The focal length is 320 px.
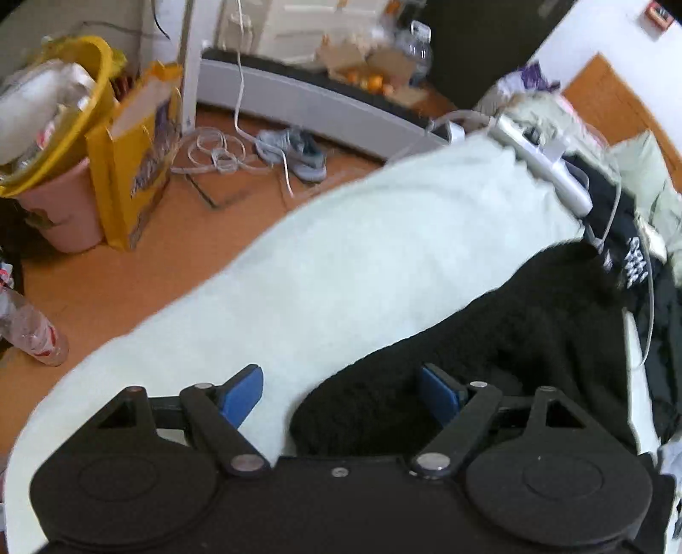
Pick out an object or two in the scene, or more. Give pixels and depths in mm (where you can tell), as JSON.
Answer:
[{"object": "pale green blanket", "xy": [362, 255], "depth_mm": 230}, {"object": "black garment", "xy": [490, 354]}]

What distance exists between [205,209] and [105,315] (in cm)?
37.4

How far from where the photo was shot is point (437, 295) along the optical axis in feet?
0.777

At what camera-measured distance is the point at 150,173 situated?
55.5 centimetres

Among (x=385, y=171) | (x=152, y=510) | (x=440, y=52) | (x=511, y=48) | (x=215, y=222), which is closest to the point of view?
(x=152, y=510)

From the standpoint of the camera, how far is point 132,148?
431 millimetres

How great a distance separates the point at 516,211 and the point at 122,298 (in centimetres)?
77.0

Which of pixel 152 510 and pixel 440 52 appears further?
pixel 440 52

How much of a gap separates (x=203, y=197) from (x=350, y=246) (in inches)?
27.79

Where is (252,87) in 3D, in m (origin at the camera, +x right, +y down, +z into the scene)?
(-0.282, -0.649, 0.842)

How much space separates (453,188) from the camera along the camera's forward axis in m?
0.309

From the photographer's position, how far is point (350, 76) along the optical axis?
115.5 centimetres

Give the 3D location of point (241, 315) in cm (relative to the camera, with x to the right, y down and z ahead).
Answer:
(-5.9, 1.5, 18.3)

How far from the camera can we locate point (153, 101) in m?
0.434

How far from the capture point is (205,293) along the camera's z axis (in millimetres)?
192

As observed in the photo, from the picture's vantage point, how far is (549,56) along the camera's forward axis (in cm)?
102.1

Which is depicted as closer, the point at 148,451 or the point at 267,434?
the point at 148,451

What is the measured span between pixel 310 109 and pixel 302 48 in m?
0.450
